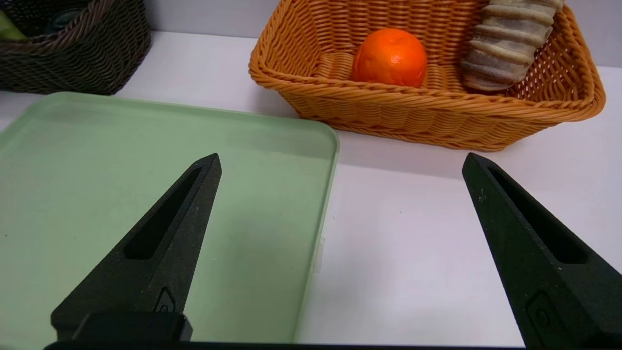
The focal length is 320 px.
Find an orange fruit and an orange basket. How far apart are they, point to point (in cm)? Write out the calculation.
Orange fruit: pixel (389, 62), depth ≈ 29.5 cm
Orange basket: pixel (441, 114), depth ≈ 27.3 cm
Difference across the image ≈ 6.6 cm
Depth difference = 29.5 - 27.3 = 2.2 cm
Straight-line distance = sqrt(difference across the image^2 + depth difference^2) = sqrt(6.6^2 + 2.2^2) = 7.0 cm
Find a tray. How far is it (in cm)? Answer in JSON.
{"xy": [98, 151], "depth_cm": 34.7}
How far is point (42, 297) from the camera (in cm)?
25.9
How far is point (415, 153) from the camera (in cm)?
32.7
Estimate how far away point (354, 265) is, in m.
0.263
